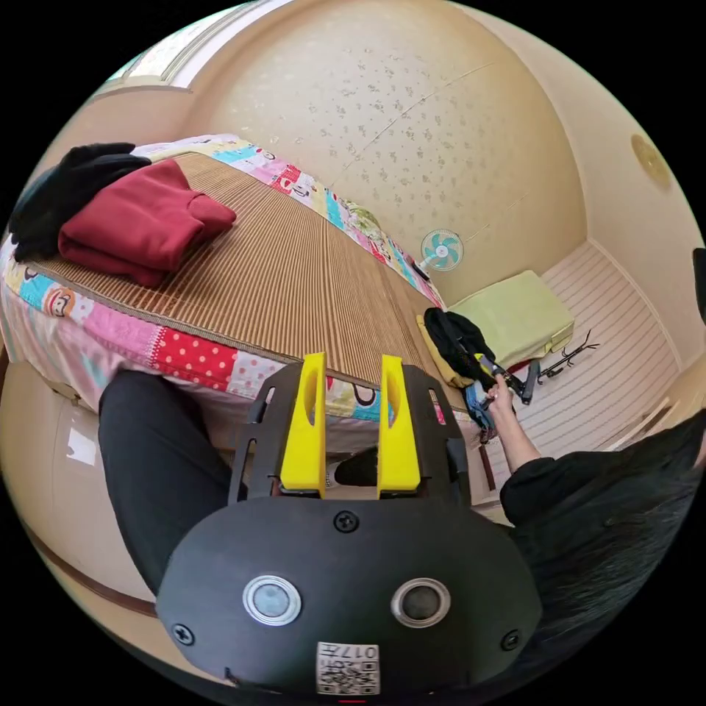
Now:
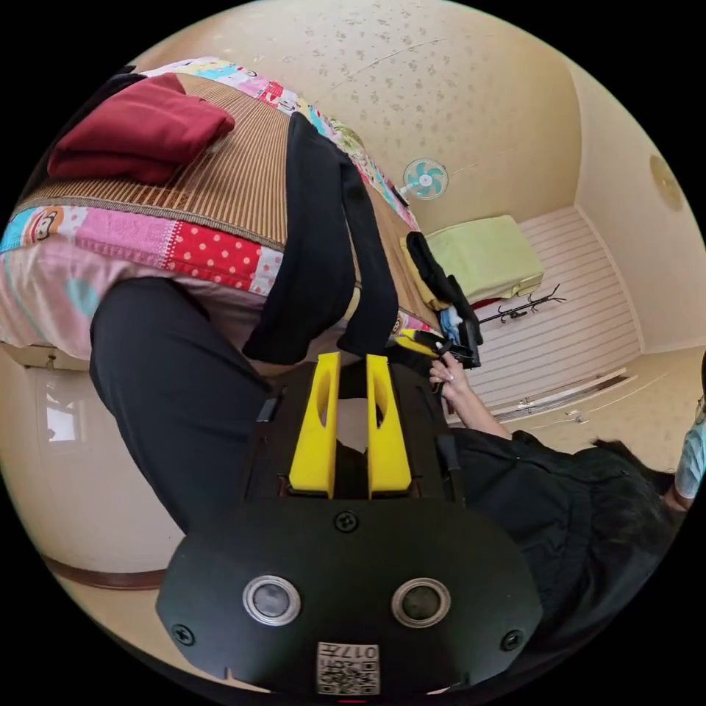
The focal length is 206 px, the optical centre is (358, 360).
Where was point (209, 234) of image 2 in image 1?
[189, 340]
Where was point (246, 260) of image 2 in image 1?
[222, 364]
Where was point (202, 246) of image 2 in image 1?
[182, 351]
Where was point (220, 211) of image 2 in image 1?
[203, 316]
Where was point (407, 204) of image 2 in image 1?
[427, 278]
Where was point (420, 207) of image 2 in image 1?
[441, 278]
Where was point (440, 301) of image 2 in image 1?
[463, 377]
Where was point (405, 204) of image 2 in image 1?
[426, 278]
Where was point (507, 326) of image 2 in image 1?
[545, 387]
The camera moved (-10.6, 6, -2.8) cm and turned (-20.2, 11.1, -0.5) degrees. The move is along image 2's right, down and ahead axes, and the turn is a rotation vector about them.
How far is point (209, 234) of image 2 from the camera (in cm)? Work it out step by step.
Same point in image 1: (189, 340)
Lens distortion: too large to triangulate
Depth: about 20.8 cm
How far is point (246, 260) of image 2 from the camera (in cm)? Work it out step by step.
Same point in image 1: (222, 364)
Lens distortion: too large to triangulate
Depth: about 26.0 cm
